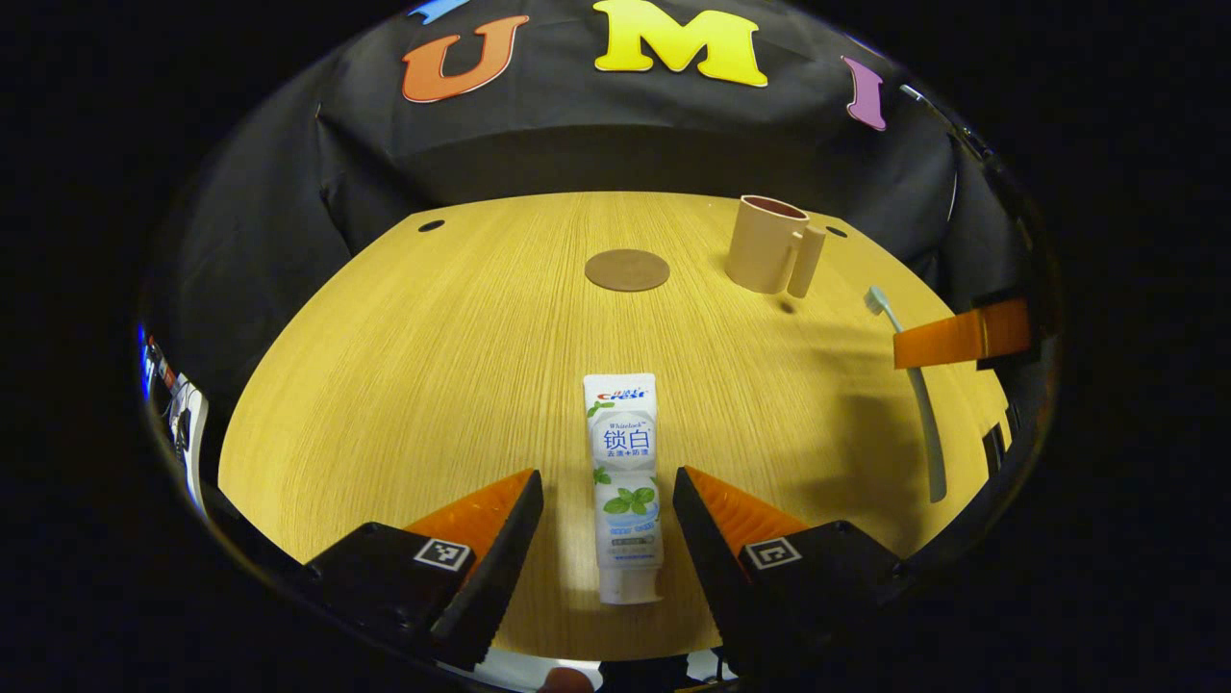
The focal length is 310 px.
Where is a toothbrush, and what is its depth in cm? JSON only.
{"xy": [873, 299], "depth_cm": 26.0}
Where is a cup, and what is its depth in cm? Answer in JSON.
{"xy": [775, 242], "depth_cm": 24.0}
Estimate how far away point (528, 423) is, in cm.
18.6
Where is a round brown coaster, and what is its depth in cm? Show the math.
Pixel: (626, 270)
Edge pixels: (585, 270), (668, 270)
Apparent span = 668 - 585 = 83 px
True span ≈ 8.8 cm
Depth = focal length × true span / apparent span = 310 × 8.8 / 83 = 32.9 cm
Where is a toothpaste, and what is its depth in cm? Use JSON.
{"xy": [621, 574], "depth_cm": 11.1}
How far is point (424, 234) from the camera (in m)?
0.416
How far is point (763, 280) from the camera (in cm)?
27.6
